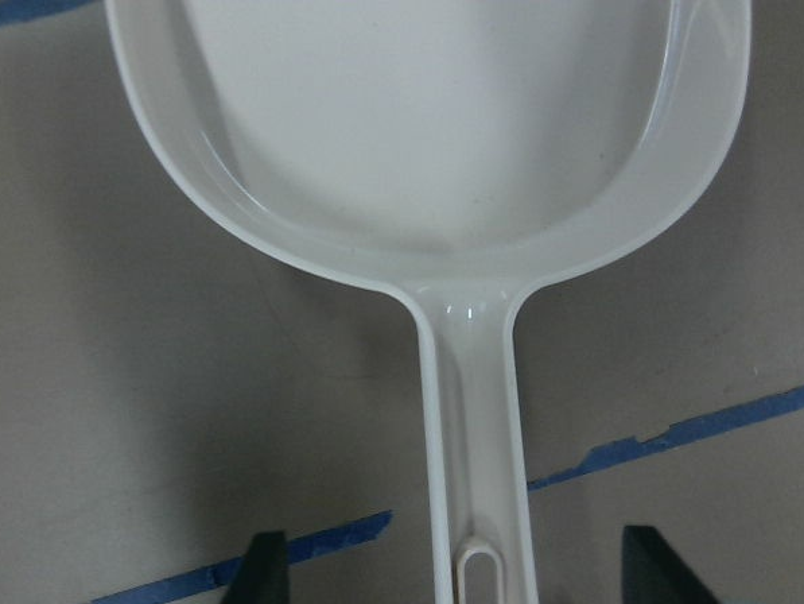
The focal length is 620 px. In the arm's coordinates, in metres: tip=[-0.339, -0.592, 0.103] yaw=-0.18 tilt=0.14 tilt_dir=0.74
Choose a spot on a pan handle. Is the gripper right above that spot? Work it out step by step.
Pan handle: pixel (473, 428)
Going straight down, the gripper lands at: (415, 461)
Gap right in the image ≈ 0.016 m
Gap up in the image ≈ 0.022 m
Image right, in the arm's axes = (cos(yaw), sin(yaw)) = (cos(-0.18), sin(-0.18)) = (0.984, -0.179)
Image up, in the arm's axes = (-sin(yaw), cos(yaw)) = (0.179, 0.984)
Move = gap right × image right + gap up × image up = 0.016 × (0.984, -0.179) + 0.022 × (0.179, 0.984) = (0.020, 0.019) m
Target = tip + move = (-0.339, -0.592) + (0.020, 0.019) = (-0.319, -0.573) m
Length of the move = √(0.020² + 0.019²) = 0.028 m
Lined up (within 0.02 m)? 0.028 ≥ 0.02, so no
